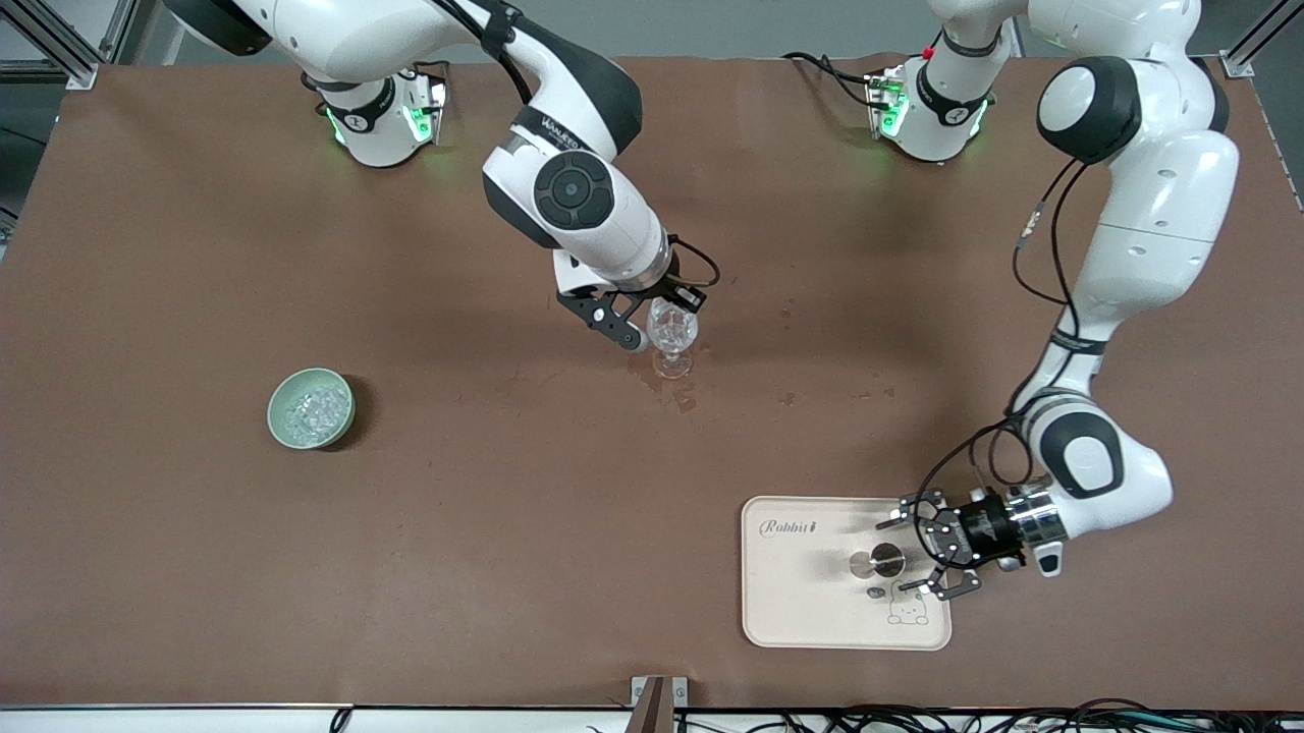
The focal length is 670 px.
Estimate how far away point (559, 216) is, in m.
0.561
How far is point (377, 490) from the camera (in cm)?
107.8
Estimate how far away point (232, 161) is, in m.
1.310
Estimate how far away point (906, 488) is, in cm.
105.7
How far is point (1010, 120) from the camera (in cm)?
130.8
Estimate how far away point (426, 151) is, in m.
1.304
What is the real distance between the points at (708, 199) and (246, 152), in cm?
91.4
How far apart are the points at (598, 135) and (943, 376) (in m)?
0.769
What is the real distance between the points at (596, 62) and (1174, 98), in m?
0.620
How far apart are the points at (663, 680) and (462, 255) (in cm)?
79.5
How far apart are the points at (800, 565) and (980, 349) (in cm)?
48.3
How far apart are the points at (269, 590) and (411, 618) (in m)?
0.228
